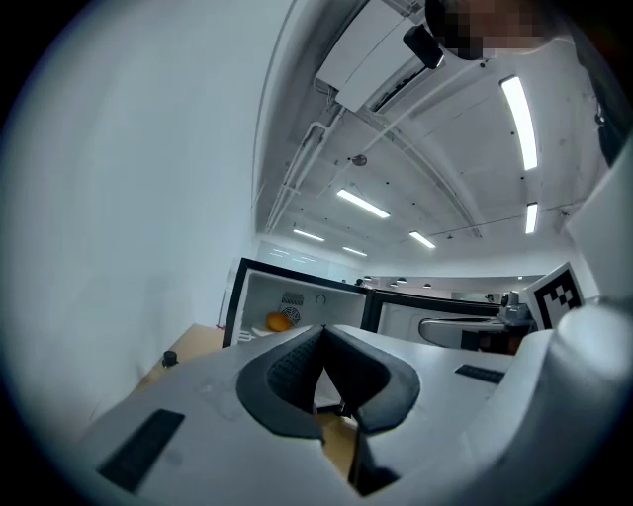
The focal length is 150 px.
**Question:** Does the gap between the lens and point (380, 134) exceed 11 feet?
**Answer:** Nope.

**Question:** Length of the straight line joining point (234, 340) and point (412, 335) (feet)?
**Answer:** ~1.5 feet

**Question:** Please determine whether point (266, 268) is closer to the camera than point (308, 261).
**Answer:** Yep.

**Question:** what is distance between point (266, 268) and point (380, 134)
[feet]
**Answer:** The distance is about 6.1 feet.

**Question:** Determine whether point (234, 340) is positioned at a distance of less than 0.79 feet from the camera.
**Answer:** Nope.

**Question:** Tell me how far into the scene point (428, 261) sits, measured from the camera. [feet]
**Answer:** The depth is 13.4 feet.

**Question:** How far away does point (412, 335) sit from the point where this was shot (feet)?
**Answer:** It's roughly 1.1 feet from the lens.

